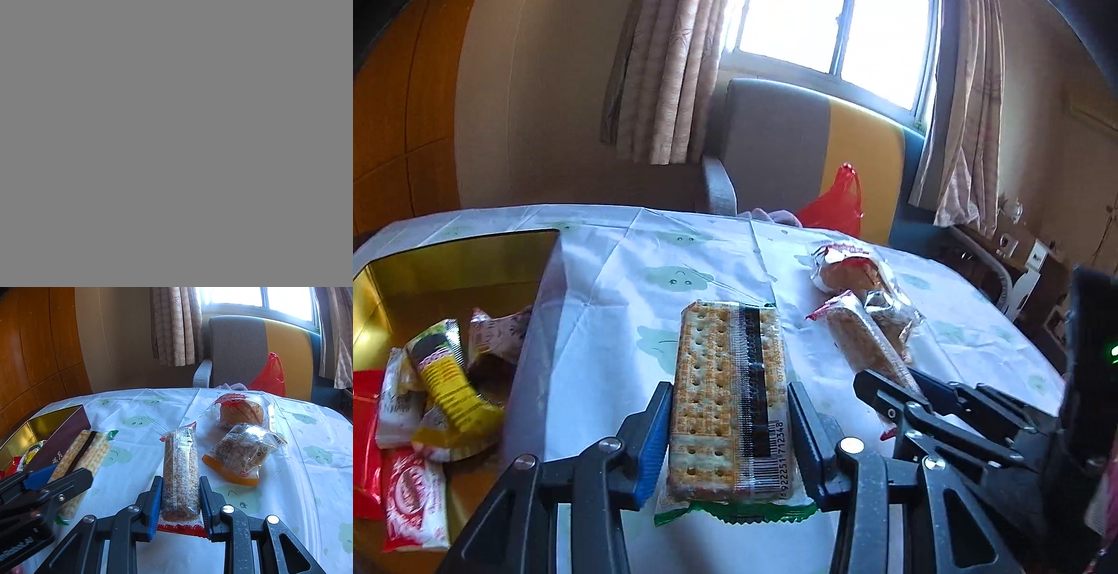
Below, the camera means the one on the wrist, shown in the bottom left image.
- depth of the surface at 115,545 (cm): 4.6
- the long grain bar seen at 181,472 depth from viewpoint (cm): 10.8
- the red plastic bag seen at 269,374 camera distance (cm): 50.6
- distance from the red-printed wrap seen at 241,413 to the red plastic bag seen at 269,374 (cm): 46.6
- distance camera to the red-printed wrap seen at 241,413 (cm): 20.5
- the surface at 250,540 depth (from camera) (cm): 4.7
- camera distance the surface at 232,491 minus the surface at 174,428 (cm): -11.0
